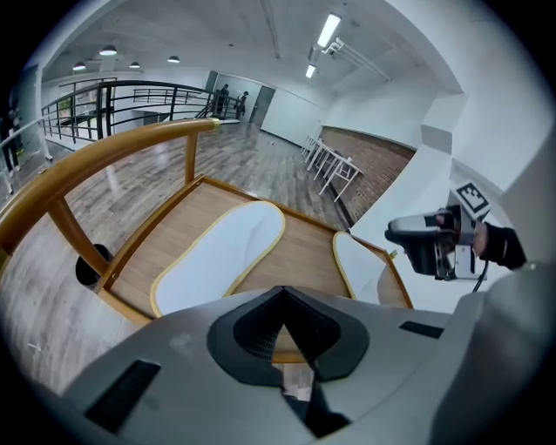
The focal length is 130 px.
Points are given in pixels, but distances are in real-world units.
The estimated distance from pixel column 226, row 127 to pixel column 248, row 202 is 486 centimeters.
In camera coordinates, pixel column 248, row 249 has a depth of 20 centimeters.
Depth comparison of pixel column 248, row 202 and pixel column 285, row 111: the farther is pixel column 285, row 111.
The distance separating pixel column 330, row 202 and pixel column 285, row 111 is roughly 471 centimeters.
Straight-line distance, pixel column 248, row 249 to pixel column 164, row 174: 164 centimeters.
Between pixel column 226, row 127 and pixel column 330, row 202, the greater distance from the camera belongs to pixel column 226, row 127.
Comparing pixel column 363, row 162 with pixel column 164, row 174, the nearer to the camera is pixel column 164, row 174.
